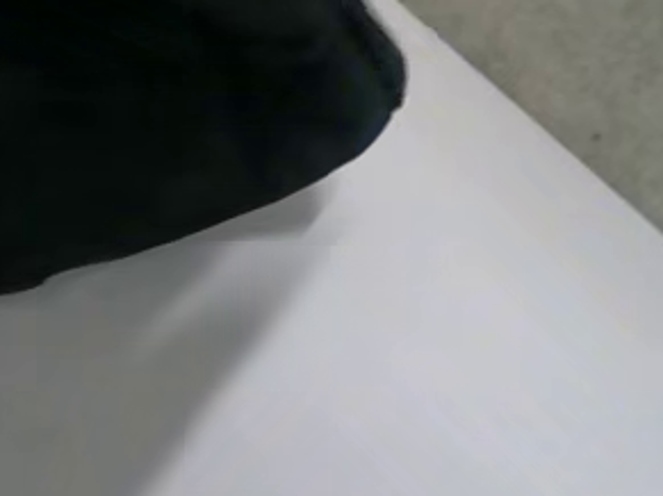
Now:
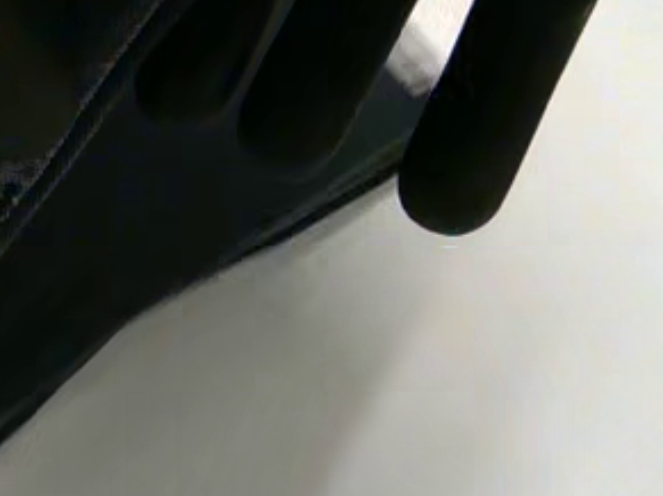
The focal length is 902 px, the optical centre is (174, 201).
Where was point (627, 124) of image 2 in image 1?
[392, 309]
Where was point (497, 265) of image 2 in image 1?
[252, 483]
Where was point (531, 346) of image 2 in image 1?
out of view
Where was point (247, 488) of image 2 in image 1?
out of view
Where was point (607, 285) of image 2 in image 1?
out of view
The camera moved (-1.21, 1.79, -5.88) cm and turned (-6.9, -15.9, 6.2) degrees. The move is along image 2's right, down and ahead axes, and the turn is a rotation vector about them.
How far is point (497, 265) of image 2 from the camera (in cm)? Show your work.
In image 1: (252, 483)
Lens distortion: small
With the camera's turn undone = (252, 483) rotated by (6.9, 15.9, -6.2) degrees = (537, 358)
Parallax in y = 358 - 265 = 93 px
Pixels from centre = 358 - 201 = 157 px
Depth = (focal length * move down - pixels from centre * move ahead) / parallax = (902 * 1.79 - 157 * (-5.88)) / 93 = (1614.58 - (-923.16)) / 93 = 2537.74 / 93 = 27.3 cm
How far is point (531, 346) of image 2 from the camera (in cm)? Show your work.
In image 1: out of view, so can't triangulate
Depth ~ 25.7 cm
